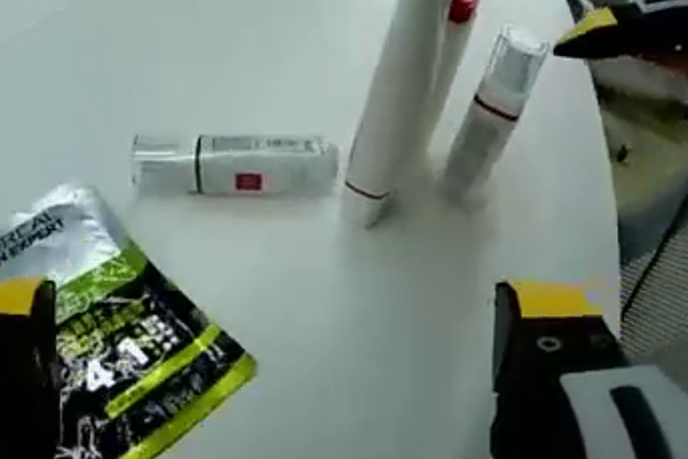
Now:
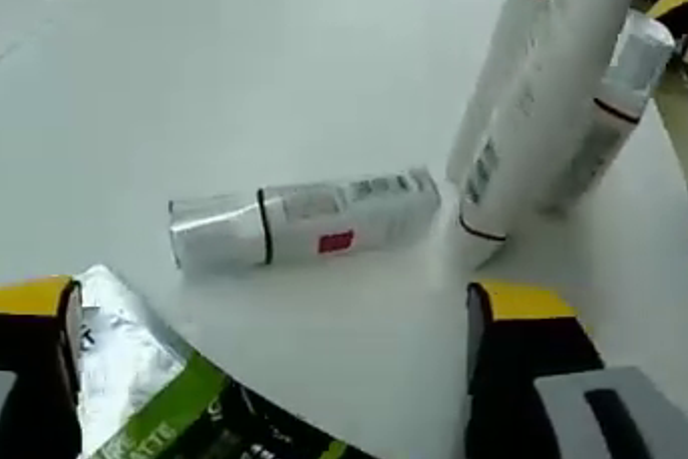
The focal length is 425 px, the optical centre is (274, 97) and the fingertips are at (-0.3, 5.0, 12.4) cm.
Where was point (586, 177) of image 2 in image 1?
[474, 165]
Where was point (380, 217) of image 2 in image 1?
[283, 167]
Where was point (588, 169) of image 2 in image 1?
[475, 158]
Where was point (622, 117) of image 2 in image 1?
[501, 115]
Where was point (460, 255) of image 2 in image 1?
[349, 209]
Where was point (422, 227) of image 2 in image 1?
[324, 184]
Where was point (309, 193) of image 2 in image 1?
[235, 142]
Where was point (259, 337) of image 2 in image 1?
[181, 242]
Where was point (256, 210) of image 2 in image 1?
[194, 150]
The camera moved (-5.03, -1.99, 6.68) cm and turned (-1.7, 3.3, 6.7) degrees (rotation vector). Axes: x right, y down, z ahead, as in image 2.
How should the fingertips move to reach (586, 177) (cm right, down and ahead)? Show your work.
In image 1: (474, 165)
Lens distortion: too large to triangulate
Estimated depth ≈ 17.1 cm
Right of the camera ≈ 16.0 cm
Down from the camera ≈ 4.1 cm
Offset = (right, down, depth) - fingertips = (16.0, 4.1, 17.1) - (-0.3, 5.0, 12.4) = (16.3, -0.9, 4.7) cm
Between the fingers? no
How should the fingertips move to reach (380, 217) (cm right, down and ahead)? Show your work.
In image 1: (283, 167)
Lens distortion: small
Corrected for the turn = (283, 167) rotated by (1.7, -3.3, -6.7) degrees = (266, 154)
Disparity in x = 266 - 380 = -114 px
Pixels from centre = 266 - 274 = -8 px
Depth = (focal length * move right - pixels from centre * move ahead) / disparity = (425 * (-5.03) - (-8) * 6.68) / (-114) = (-2137.75 - (-53.44)) / (-114) = -2084.31 / (-114) = 18.3 cm
Right of the camera ≈ 4.8 cm
Down from the camera ≈ 5.4 cm
Offset = (right, down, depth) - fingertips = (4.8, 5.4, 18.3) - (-0.3, 5.0, 12.4) = (5.1, 0.4, 5.9) cm
Between the fingers? no
